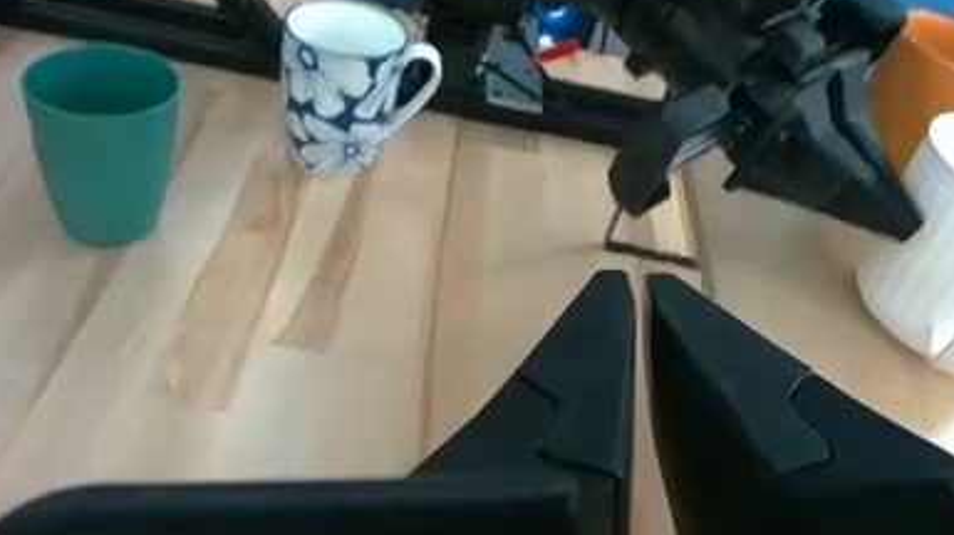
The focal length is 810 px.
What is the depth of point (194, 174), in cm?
55.0
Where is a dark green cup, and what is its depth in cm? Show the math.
Pixel: (100, 87)
Endpoints: (101, 45), (101, 246)
Apparent size = 246 - 45 = 201 px
Actual size ~ 11.8 cm
Depth = focal length * actual size / apparent size = 810 * 11.8 / 201 = 47.6 cm
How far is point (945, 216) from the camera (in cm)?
34.4
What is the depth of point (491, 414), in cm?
6.6
